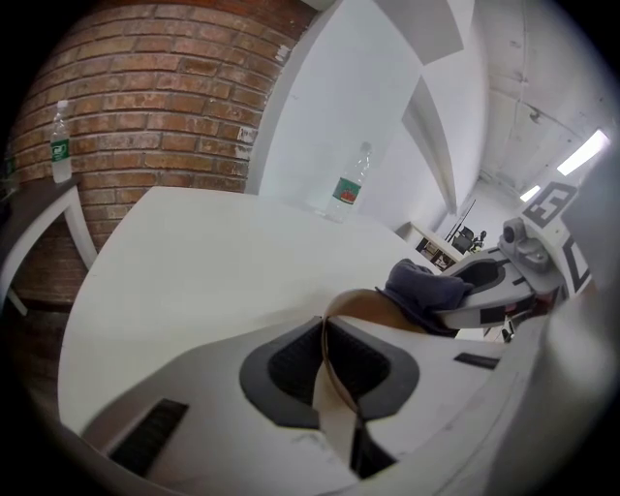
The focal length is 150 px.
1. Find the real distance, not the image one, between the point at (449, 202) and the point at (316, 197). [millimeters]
3017 millimeters or so.
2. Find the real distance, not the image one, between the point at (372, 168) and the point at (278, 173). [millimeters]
348 millimeters or so.
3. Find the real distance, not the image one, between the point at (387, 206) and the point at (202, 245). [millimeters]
1224 millimeters or so.
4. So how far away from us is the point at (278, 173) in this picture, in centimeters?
34.9 centimeters, roughly.
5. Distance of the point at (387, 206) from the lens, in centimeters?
Depth: 109.7 centimeters.
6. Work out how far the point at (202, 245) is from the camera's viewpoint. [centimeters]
The point at (202, 245) sits about 16.1 centimeters away.
